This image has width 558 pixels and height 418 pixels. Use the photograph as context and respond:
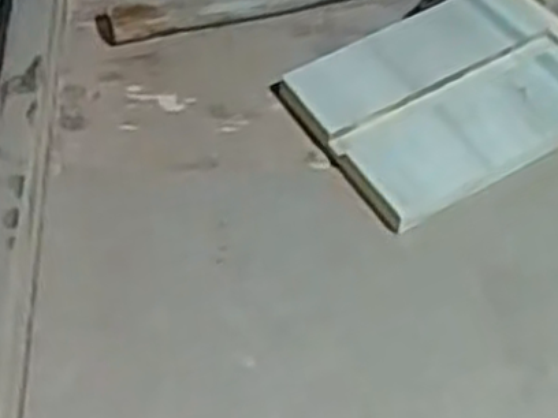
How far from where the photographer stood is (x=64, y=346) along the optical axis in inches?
23.07

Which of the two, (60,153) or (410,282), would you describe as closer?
(410,282)

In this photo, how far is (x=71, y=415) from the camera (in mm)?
555

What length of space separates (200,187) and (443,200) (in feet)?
0.512

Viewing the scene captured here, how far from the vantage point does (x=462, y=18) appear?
2.440 feet

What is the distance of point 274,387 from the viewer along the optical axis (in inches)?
22.66

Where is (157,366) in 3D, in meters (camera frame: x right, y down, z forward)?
(-0.069, 0.090, 0.579)

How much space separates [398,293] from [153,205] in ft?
0.536

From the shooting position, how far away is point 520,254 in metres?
0.629

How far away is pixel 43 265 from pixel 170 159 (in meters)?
0.111

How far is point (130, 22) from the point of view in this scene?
73.5 cm

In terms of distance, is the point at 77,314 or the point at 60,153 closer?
the point at 77,314

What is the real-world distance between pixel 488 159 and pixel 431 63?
0.282 ft

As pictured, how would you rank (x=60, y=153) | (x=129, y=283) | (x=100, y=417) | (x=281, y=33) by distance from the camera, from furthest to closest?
(x=281, y=33) > (x=60, y=153) > (x=129, y=283) > (x=100, y=417)

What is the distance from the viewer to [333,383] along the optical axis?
579 millimetres

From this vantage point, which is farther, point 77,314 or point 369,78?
point 369,78

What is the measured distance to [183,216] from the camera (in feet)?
2.105

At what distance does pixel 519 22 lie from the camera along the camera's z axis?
0.737 m

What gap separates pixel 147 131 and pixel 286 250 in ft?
0.452

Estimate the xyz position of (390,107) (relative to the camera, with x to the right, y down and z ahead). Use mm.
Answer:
(75, -69, 685)

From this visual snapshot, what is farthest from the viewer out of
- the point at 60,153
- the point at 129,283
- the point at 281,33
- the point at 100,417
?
the point at 281,33

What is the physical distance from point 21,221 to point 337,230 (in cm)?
19.4

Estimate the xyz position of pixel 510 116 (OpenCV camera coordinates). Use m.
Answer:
(0.156, -0.062, 0.687)
